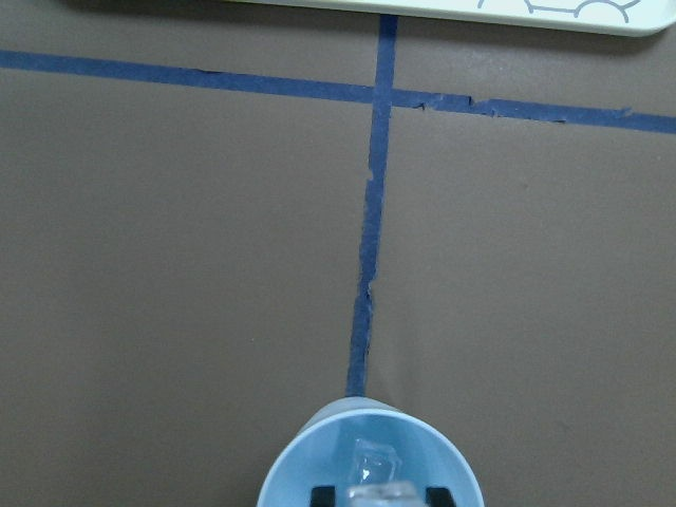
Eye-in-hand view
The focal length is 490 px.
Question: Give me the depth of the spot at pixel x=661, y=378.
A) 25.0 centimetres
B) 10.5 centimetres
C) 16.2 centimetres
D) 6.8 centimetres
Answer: A) 25.0 centimetres

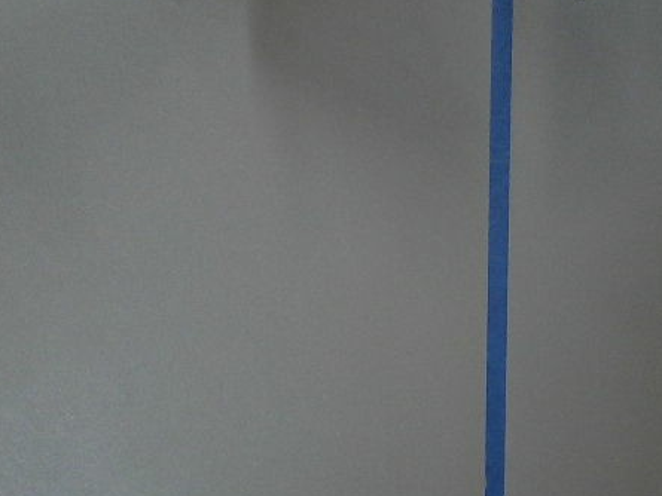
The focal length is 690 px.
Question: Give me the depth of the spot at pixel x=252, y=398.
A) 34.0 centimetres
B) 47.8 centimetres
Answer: A) 34.0 centimetres

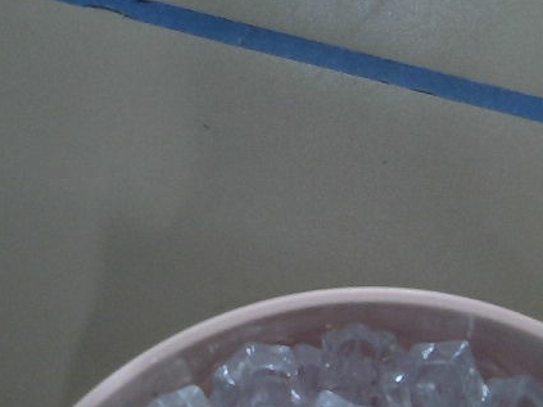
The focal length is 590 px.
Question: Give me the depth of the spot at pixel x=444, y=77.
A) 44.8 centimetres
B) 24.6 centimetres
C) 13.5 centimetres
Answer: B) 24.6 centimetres

